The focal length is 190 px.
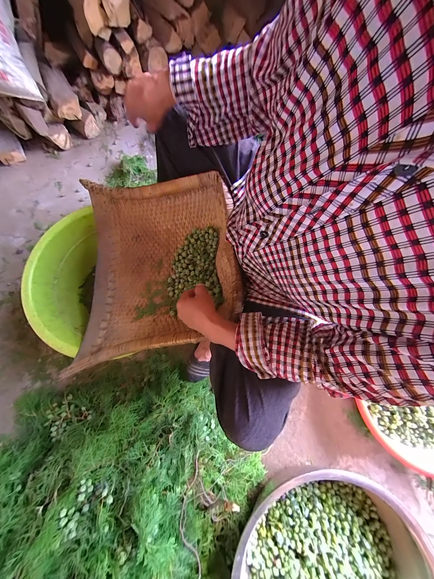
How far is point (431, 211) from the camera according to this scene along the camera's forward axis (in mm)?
136

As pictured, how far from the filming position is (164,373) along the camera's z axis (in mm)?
643

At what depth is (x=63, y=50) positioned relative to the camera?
75.0 centimetres

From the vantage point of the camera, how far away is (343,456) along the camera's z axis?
594 millimetres

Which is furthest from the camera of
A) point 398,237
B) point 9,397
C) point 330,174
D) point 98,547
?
point 9,397

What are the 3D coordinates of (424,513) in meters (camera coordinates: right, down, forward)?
(0.578, 0.623, 0.539)

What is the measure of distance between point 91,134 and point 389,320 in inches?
48.61

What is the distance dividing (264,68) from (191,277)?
0.396 m

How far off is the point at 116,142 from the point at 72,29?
476 mm

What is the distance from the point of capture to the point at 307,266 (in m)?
0.241

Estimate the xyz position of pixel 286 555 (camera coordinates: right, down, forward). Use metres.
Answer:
(0.173, 0.666, 0.484)

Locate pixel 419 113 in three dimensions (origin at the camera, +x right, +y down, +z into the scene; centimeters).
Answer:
(12.8, -11.1, 12.2)

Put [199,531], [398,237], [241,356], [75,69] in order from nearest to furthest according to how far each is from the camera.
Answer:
1. [398,237]
2. [241,356]
3. [199,531]
4. [75,69]

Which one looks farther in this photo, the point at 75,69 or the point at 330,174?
the point at 75,69

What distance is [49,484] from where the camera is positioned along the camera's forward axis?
0.477 m

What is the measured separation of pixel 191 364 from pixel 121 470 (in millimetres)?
320

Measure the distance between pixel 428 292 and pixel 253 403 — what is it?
9.87 inches

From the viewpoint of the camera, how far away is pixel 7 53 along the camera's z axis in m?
0.613

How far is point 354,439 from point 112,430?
2.308ft

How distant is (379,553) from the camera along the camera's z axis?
48.1 centimetres

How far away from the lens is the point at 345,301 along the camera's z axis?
218 mm

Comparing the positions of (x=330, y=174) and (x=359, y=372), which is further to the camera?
(x=359, y=372)

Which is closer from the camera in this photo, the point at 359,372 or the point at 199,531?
the point at 359,372
